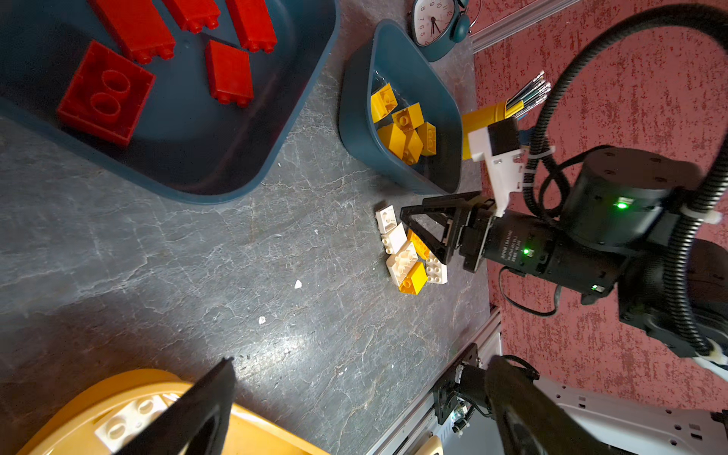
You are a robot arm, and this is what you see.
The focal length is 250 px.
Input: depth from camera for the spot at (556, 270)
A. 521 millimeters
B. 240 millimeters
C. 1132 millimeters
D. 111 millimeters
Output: B
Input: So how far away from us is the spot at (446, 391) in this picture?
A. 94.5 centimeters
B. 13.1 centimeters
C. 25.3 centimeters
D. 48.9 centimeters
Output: D
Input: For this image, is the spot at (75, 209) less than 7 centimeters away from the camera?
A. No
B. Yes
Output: A
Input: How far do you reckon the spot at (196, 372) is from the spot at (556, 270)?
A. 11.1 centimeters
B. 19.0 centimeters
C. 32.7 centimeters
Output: C
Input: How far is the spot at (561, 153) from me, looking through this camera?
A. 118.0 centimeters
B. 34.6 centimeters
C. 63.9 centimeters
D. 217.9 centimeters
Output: C
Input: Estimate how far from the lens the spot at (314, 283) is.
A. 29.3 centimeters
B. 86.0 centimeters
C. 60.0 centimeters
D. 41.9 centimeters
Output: A
